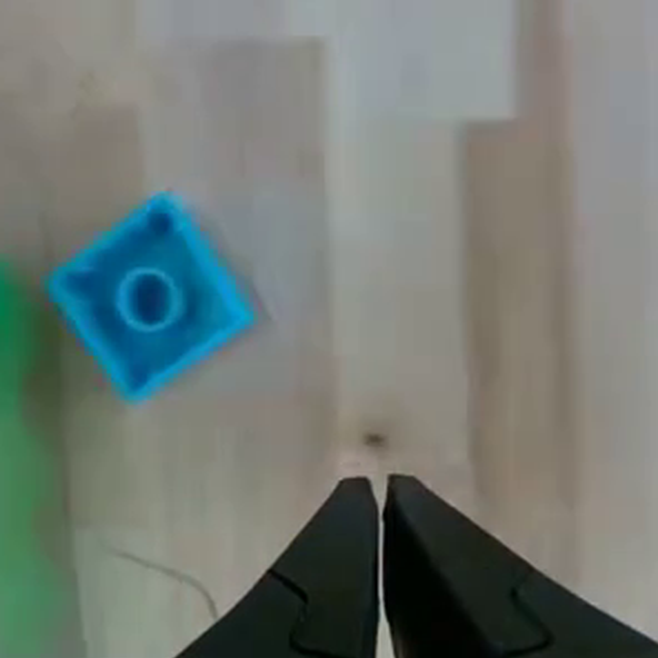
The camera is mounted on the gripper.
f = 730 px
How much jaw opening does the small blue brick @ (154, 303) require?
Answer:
Width-wise, the small blue brick @ (154, 303) comes in at 3.3 centimetres.
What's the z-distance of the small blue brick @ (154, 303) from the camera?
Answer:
From where the picture was taken, the small blue brick @ (154, 303) is about 15.5 centimetres away.
